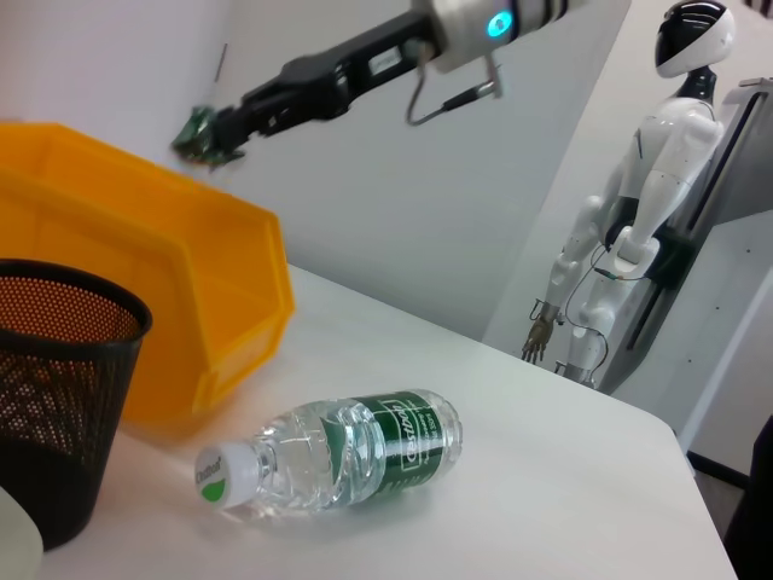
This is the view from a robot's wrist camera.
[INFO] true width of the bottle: 5.7 centimeters
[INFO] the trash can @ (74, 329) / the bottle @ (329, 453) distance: 14.2 centimeters
